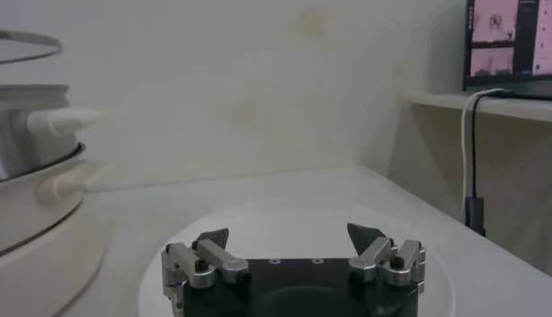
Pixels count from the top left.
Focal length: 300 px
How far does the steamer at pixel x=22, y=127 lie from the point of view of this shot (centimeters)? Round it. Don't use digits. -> twenty-five centimetres
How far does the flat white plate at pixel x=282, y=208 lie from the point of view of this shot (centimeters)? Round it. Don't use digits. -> forty-six centimetres
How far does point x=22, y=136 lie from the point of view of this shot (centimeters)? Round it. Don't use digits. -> twenty-six centimetres
